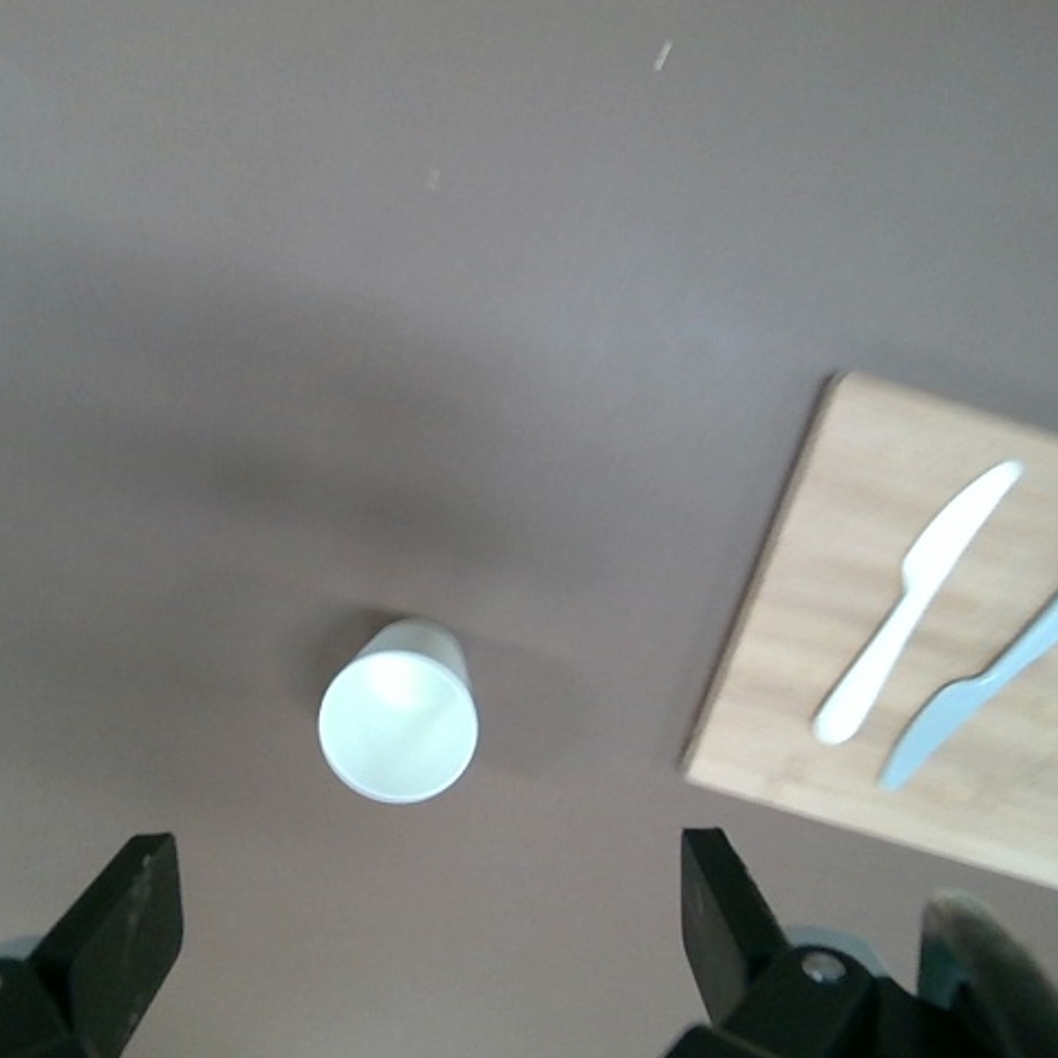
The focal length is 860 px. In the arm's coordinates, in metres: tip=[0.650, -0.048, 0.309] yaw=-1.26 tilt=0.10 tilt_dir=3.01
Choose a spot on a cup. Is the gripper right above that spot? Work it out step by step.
Cup: at (404, 750)
Going straight down, the gripper lands at: (483, 526)
Error right in the picture ≈ -0.039 m
Error up in the picture ≈ -0.098 m
Picture right, in the arm's axes = (cos(yaw), sin(yaw)) = (cos(-1.26), sin(-1.26)) = (0.306, -0.952)
Picture up, in the arm's axes = (-sin(yaw), cos(yaw)) = (0.952, 0.306)
Move = error right × picture right + error up × picture up = -0.039 × (0.306, -0.952) + (-0.098) × (0.952, 0.306) = (-0.105, 0.007) m
Goal = tip + move = (0.650, -0.048) + (-0.105, 0.007) = (0.545, -0.041) m
Length of the move = √((-0.105)² + 0.007²) = 0.105 m
Lined up (within 0.02 m)? 0.105 ≥ 0.02, so no
